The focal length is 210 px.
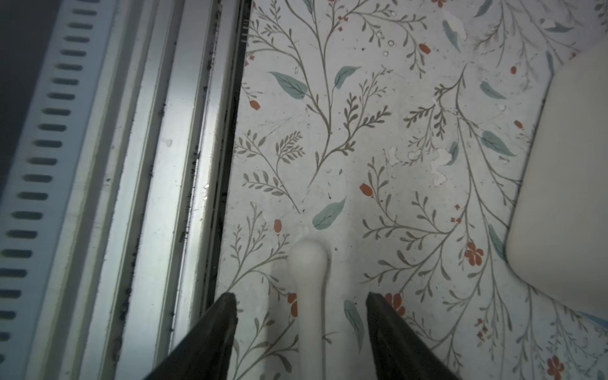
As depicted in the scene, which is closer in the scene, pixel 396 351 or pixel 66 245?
pixel 396 351

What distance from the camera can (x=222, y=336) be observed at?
3.19 inches

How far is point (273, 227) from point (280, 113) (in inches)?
3.19

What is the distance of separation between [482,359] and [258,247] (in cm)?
17.0

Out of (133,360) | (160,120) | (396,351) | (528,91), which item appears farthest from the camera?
(528,91)

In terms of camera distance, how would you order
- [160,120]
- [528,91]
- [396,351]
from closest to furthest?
1. [396,351]
2. [160,120]
3. [528,91]

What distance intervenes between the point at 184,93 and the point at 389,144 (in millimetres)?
162

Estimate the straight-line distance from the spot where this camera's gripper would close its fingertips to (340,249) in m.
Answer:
0.064

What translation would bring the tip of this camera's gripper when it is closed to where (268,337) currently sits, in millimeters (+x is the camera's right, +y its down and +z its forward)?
(-21, 42, 42)

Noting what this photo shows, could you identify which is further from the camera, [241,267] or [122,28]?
[122,28]

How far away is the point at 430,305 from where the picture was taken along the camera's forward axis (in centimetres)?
14.9

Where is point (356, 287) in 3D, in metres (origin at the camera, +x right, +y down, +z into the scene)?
(0.038, 0.067, 0.147)

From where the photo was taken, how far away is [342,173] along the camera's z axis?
0.527 feet

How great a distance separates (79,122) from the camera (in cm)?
14.8

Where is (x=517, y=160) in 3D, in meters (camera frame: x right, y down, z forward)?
(0.179, -0.019, 0.176)

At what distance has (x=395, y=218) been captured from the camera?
0.518ft

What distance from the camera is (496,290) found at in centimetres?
15.5

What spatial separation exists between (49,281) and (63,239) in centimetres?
2.3

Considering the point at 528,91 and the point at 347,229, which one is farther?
the point at 528,91

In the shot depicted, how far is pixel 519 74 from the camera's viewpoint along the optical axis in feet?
0.628

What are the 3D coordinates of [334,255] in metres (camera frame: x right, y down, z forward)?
(0.023, 0.046, 0.150)

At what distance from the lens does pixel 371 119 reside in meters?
0.170

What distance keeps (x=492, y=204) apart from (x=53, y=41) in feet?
1.159

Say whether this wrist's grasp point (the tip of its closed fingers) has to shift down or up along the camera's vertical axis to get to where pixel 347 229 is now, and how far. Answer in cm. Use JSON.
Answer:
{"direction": "up", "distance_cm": 2.1}

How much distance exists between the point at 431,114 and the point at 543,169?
0.096m

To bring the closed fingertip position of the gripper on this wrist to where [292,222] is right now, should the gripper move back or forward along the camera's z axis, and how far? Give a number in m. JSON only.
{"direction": "forward", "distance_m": 0.056}

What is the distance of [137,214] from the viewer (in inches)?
5.68
